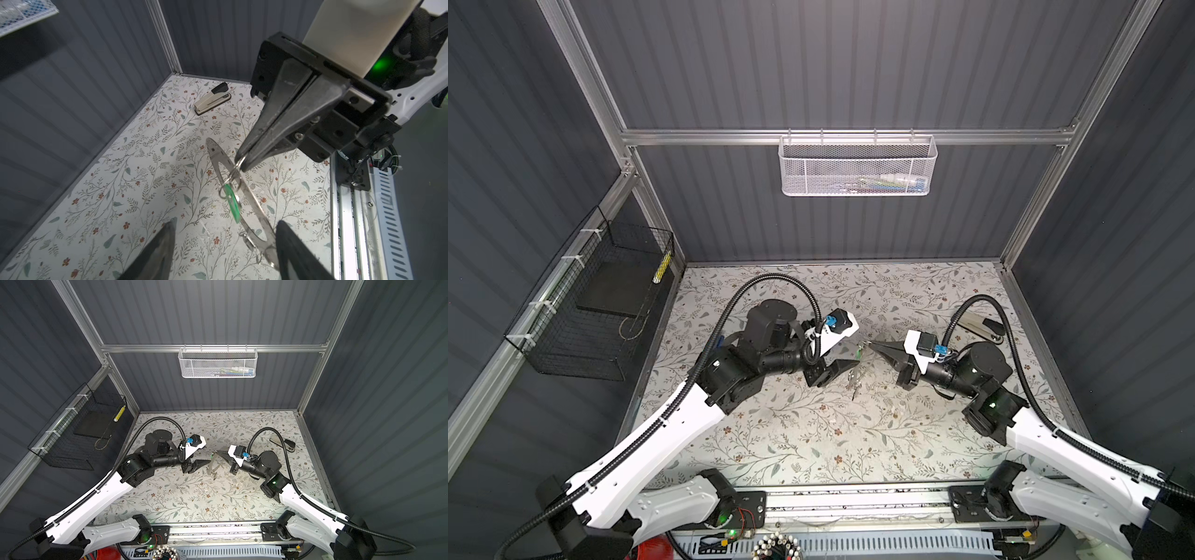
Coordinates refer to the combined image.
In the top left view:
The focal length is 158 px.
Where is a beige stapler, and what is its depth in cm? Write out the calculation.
Location: (211, 102)
Edge pixels: (194, 108), (228, 89)
Apparent size = sqrt((228 - 194)^2 + (108 - 89)^2) = 39 px
True size ≈ 14.9 cm
Distance from the camera = focal length * true size / apparent size = 158 * 14.9 / 39 = 60.4 cm
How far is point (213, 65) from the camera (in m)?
0.760
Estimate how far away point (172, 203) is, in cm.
42.1
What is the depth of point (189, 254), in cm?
35.0
